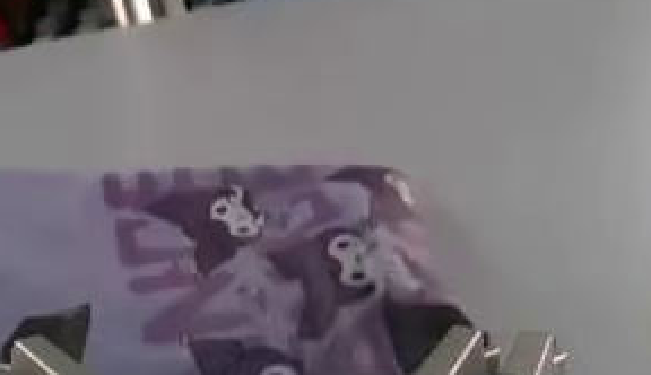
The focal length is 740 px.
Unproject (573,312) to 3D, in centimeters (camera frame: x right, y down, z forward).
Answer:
(9.0, 4.6, 29.2)

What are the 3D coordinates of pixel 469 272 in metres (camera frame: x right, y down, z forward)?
(0.057, 0.034, 0.314)

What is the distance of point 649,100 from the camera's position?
38.9cm

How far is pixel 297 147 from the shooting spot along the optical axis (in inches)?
15.49

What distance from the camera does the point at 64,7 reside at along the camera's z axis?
1.196 metres

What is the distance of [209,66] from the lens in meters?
0.474

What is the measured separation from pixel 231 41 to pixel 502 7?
0.578 ft

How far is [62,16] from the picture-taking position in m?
1.168

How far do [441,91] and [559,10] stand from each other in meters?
0.109

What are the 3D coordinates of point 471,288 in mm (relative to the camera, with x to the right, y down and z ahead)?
(56, 40, 308)

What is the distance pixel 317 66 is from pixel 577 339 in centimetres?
23.6

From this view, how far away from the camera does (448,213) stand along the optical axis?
0.343 m

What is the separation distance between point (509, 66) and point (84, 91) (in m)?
0.263

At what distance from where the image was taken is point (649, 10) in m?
0.457

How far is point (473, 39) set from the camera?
0.459 meters

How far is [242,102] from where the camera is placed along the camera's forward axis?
0.437m
